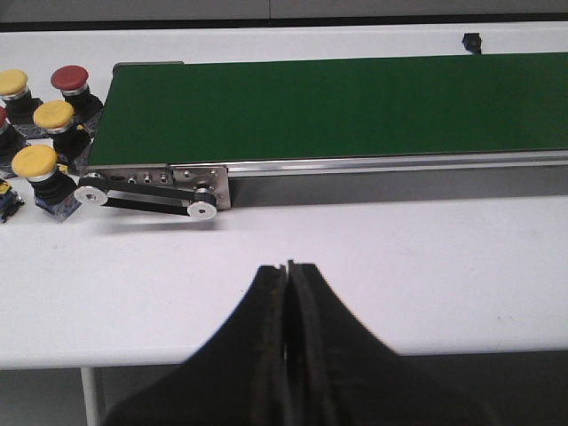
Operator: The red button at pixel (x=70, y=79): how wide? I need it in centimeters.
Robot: 3.8 cm.
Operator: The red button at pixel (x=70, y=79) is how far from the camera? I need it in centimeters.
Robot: 46.7 cm.
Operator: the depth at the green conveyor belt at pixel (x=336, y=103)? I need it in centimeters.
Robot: 45.0 cm.
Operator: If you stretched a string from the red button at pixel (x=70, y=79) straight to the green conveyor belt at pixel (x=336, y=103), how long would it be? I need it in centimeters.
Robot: 28.4 cm.
